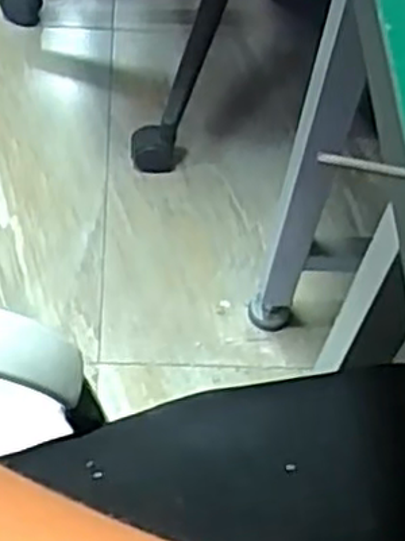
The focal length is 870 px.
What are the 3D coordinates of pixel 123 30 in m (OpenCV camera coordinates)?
(-0.135, -0.408, 1.490)

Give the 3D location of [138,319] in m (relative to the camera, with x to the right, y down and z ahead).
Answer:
(-0.084, 0.063, 1.129)

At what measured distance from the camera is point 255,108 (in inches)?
52.92

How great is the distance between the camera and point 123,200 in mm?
1235

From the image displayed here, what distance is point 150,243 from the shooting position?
3.935ft

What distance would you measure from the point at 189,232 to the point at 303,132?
0.368 metres

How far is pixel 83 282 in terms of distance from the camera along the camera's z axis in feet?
3.782

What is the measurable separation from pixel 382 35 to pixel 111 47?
1223mm

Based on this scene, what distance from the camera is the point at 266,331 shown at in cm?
113.0

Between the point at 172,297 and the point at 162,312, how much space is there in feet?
0.081

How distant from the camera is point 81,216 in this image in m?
1.235

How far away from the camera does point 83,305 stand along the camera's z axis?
1.130 m

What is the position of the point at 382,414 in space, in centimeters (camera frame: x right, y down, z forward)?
(10.7, 8.6, 52.5)

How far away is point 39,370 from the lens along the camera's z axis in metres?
0.417

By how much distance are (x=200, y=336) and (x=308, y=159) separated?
1.010 feet

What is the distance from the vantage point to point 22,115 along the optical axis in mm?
1351
